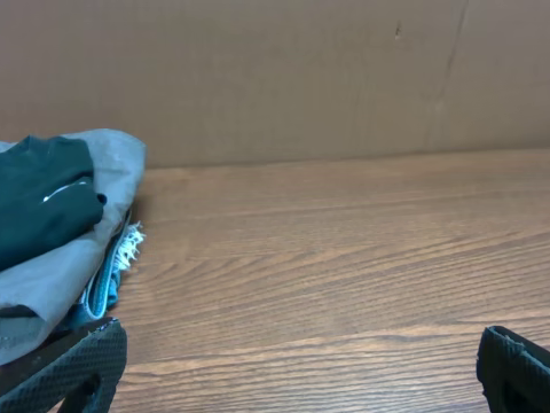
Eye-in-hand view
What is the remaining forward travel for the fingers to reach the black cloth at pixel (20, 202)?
19.0 centimeters
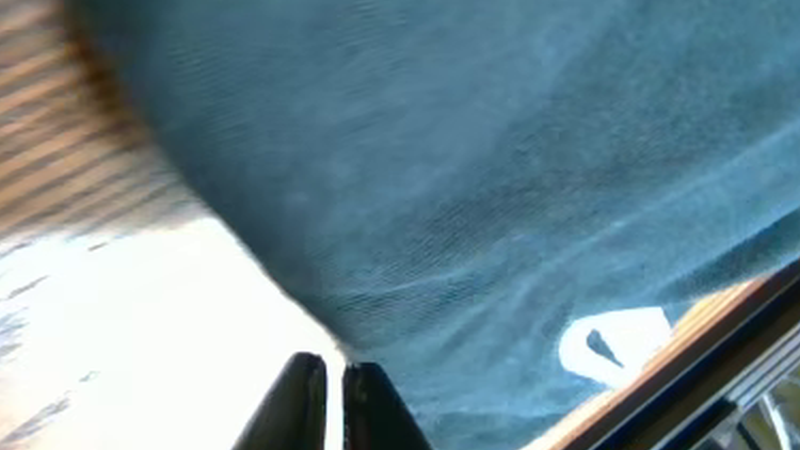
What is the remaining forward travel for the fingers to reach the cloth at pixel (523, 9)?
2.3 centimeters
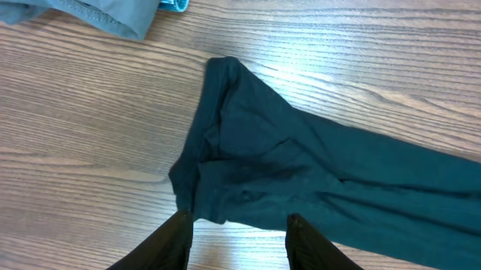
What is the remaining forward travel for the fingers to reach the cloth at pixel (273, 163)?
18.6 centimeters
